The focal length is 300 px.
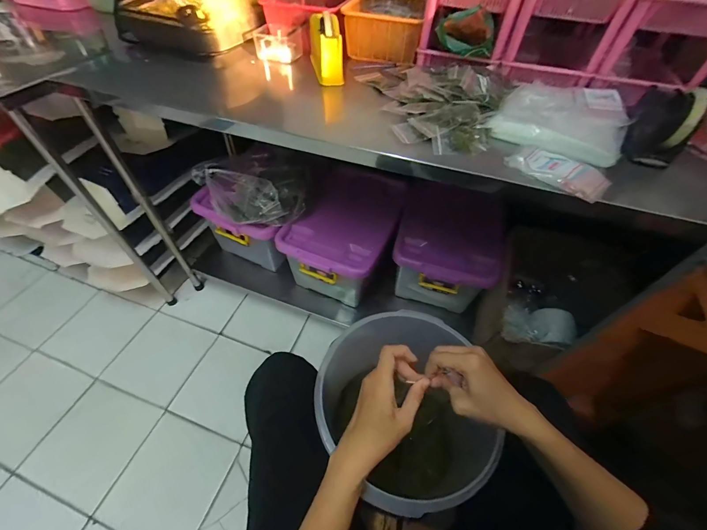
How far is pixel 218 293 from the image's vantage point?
139.2 cm

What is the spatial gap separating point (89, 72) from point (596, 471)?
2030mm

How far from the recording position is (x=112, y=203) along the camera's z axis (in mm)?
1052

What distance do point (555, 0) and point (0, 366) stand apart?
6.899 feet

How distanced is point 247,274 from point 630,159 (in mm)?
1278

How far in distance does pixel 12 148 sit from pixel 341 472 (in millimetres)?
1431

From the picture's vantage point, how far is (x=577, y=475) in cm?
30.8

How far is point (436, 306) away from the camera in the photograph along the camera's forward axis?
1.190 m

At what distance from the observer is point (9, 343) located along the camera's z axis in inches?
45.72

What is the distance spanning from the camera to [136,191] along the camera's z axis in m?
0.943

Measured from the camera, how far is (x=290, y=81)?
0.840 meters

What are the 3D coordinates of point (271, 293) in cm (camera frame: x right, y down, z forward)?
(-35.9, 12.6, 131.4)

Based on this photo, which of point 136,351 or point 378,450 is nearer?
point 378,450

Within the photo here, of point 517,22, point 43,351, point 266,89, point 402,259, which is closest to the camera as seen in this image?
point 517,22

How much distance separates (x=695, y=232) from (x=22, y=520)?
1728 millimetres

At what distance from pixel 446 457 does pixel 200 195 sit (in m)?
1.069

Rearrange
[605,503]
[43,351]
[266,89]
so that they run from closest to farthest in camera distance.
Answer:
1. [605,503]
2. [266,89]
3. [43,351]

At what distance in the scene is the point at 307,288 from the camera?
1254 mm

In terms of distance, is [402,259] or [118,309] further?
[118,309]

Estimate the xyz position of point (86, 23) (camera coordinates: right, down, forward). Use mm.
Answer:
(-946, -857, 1070)

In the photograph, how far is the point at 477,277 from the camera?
972 millimetres

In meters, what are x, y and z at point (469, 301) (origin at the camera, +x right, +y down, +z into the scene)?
(0.419, 0.131, 1.086)

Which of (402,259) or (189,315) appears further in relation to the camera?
(189,315)
